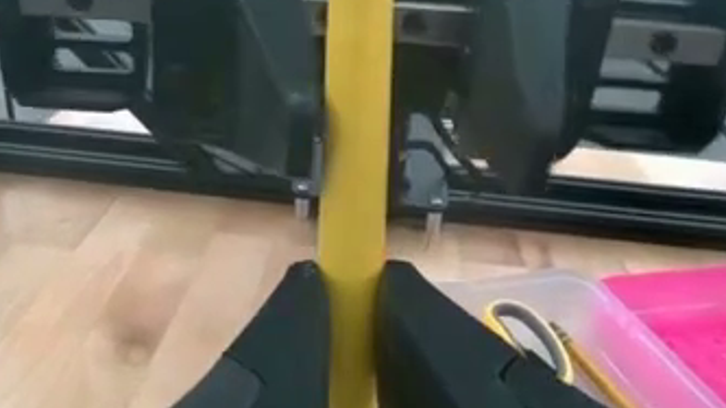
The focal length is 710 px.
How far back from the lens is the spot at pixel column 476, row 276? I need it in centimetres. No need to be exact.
52 centimetres
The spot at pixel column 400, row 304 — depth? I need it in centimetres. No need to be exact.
9 centimetres
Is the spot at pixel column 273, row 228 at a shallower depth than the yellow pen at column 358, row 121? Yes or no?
no
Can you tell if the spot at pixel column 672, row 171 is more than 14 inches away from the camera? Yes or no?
yes
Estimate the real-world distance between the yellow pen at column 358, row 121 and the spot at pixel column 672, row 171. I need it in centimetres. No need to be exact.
67 centimetres
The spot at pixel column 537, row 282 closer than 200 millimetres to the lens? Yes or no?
no
